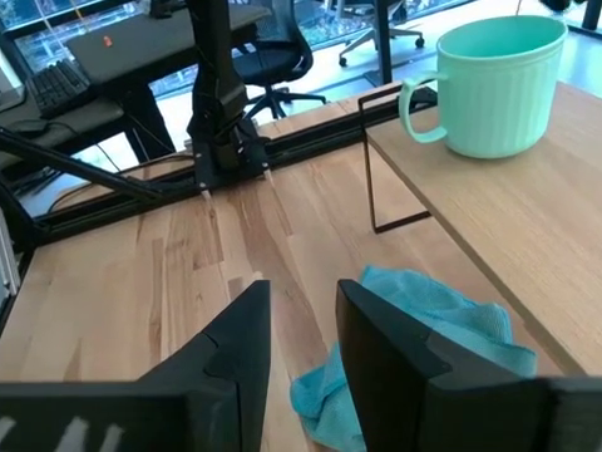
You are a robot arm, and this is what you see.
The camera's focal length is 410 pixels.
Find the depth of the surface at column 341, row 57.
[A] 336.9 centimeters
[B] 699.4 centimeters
[A]
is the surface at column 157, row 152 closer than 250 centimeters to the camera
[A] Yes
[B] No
[A]
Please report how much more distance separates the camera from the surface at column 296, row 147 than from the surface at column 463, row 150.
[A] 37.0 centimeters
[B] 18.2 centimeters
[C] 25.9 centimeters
[A]
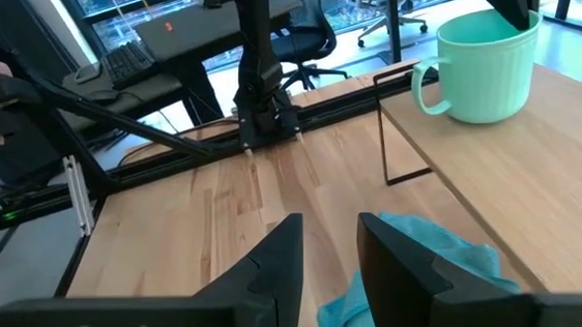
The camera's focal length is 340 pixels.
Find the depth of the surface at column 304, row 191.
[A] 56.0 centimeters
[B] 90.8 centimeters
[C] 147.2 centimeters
[A]
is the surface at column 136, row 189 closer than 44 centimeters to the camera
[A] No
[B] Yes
[A]
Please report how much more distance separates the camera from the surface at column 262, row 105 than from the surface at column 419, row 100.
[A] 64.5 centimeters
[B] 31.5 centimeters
[B]
